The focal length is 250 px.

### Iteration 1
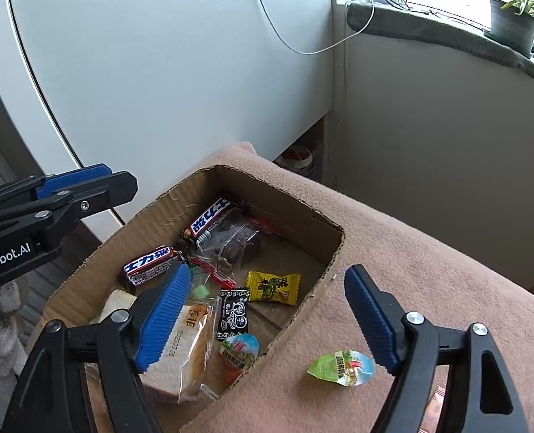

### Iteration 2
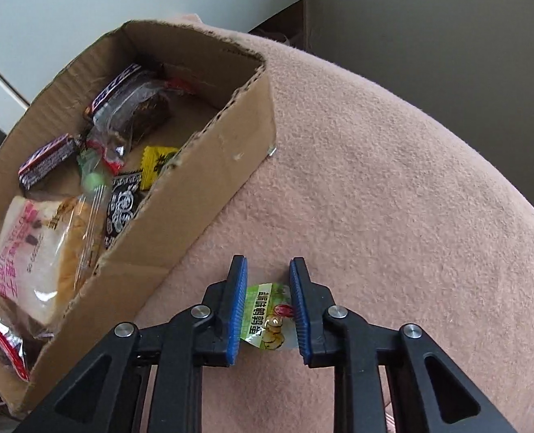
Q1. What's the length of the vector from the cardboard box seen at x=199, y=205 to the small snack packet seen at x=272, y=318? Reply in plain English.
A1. Estimated: 6.1 centimetres.

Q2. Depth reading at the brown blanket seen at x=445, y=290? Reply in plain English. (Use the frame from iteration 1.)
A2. Around 19.4 centimetres.

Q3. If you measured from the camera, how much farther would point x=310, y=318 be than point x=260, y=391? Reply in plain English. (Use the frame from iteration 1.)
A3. Looks like 3.8 centimetres.

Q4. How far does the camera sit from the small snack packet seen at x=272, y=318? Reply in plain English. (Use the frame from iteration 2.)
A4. 10.8 centimetres.

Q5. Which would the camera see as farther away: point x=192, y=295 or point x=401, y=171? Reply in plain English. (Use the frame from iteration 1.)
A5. Point x=401, y=171 is deeper.

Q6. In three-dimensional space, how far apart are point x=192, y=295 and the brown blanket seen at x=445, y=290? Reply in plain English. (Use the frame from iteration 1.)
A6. About 24.5 centimetres.

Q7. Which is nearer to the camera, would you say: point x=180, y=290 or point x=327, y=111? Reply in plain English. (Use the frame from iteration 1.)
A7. Point x=180, y=290 sits closer.

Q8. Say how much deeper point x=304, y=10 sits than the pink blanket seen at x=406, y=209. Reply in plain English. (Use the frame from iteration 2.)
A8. Approximately 34.8 centimetres.

